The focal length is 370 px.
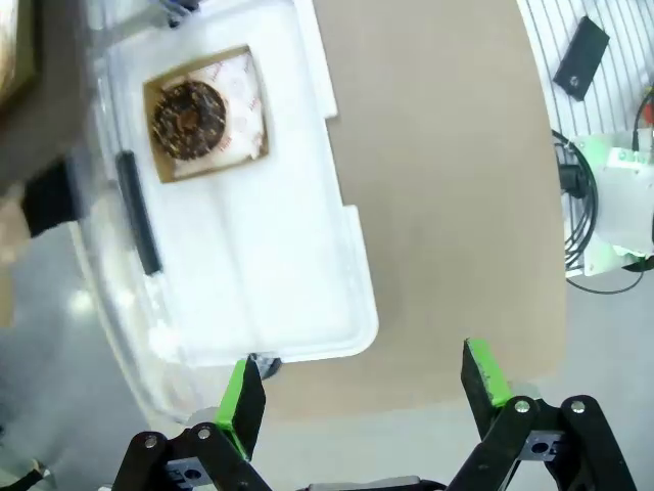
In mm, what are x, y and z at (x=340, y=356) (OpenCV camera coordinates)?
(18, 128, 438)

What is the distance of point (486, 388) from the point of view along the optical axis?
103 mm

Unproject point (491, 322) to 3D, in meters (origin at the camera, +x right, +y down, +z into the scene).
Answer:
(0.210, 0.091, 0.434)

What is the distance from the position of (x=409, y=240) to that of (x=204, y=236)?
0.25m

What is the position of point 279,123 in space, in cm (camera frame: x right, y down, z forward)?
(-5.2, -14.2, 39.4)

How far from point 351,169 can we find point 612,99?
19.19 inches

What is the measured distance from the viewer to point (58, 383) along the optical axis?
1811 mm

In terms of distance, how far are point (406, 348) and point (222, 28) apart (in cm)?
45.1

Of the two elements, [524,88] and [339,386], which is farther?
[339,386]

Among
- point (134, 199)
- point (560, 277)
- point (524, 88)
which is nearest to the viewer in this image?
point (134, 199)

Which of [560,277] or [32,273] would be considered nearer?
[560,277]

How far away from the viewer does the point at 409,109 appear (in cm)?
38.1

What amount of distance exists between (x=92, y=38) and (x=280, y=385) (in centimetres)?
56.1

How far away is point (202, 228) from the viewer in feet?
1.44

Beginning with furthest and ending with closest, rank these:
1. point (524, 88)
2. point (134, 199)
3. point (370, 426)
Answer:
point (370, 426)
point (524, 88)
point (134, 199)

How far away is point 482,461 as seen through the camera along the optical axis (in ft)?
0.23

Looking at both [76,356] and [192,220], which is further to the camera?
[76,356]

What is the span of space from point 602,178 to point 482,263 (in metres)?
0.29

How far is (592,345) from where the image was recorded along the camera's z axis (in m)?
0.97

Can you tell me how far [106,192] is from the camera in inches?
17.18

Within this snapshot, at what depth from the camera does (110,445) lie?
1.90 m

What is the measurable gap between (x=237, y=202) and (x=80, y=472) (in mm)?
3090

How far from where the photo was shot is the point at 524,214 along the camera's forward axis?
1.297 feet
